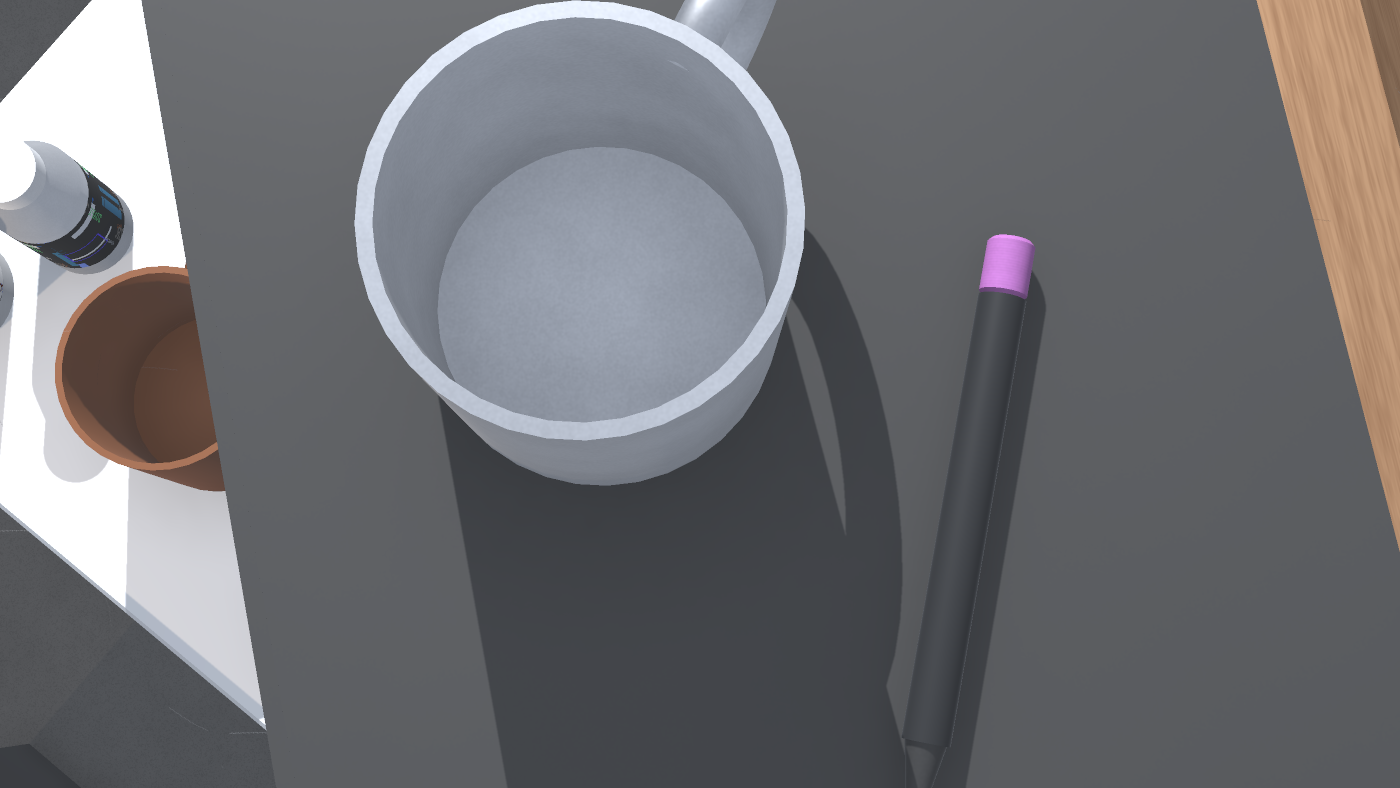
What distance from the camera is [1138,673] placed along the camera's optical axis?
37.9 centimetres

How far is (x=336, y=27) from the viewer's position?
1.302 feet

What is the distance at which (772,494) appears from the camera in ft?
1.26

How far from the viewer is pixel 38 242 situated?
2.675 ft

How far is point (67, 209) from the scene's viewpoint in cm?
80.5

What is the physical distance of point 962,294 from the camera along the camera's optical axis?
1.278 ft

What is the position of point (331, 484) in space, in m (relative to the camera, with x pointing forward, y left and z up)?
(0.383, 0.078, -0.019)

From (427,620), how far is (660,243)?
0.09m

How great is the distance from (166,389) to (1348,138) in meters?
0.56

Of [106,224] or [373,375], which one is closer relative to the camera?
[373,375]

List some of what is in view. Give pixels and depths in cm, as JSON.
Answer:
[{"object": "bottle", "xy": [60, 208], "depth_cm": 80.1}]

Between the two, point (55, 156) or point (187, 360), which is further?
point (187, 360)

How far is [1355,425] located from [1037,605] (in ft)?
0.26

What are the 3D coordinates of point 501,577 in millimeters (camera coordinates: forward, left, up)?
(380, 42, -39)

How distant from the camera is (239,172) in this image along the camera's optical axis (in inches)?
15.43

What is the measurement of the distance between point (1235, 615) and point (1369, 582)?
30 mm

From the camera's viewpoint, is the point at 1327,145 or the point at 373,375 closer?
the point at 373,375

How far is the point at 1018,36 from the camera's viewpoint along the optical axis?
0.40 metres
